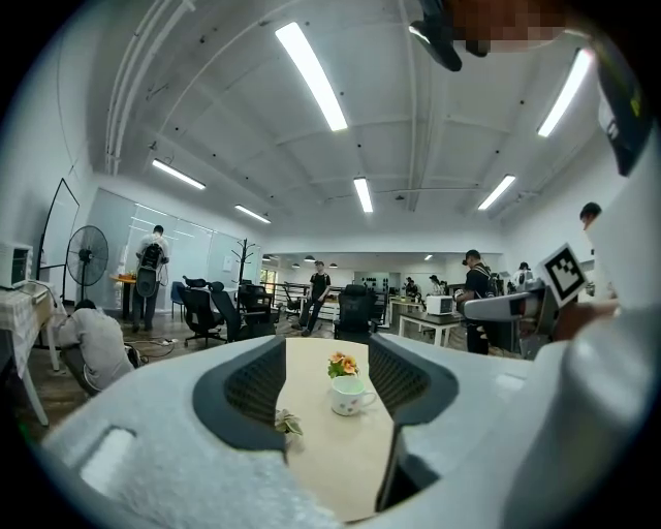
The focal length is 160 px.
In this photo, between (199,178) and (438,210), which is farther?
(438,210)

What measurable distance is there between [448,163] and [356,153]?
73.83 inches

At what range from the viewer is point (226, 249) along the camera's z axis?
14.161 ft

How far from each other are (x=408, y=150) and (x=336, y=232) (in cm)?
304.0

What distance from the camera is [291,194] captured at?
4.42 meters

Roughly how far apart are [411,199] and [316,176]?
8.265ft

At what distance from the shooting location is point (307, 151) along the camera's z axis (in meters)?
2.79

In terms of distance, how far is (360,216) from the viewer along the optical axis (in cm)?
468.4

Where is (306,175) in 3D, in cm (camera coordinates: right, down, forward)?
(-60.7, -215.3, 356.8)

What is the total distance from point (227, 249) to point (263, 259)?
1679 millimetres

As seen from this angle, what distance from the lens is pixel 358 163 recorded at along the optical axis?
299.7cm

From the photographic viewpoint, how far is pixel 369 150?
259.4cm

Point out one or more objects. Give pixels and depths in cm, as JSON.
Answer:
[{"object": "cup", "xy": [353, 395], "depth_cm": 34.3}, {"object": "flower", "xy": [346, 365], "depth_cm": 45.8}]

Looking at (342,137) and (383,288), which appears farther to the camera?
(383,288)

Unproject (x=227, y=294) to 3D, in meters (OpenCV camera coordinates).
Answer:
(-1.478, 0.482, 1.981)

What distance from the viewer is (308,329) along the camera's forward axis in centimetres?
323.5

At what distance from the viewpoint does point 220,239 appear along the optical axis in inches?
161.79

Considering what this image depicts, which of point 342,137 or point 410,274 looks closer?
point 342,137
